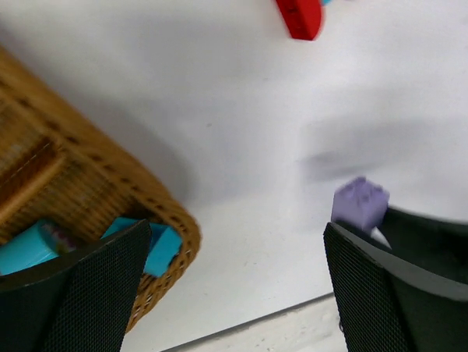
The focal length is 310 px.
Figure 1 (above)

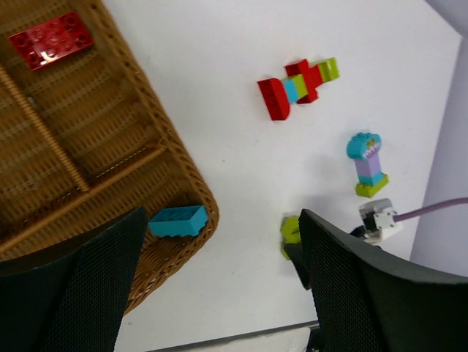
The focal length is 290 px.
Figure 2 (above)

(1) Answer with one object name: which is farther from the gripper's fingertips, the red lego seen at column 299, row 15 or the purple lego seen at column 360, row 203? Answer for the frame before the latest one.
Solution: The red lego.
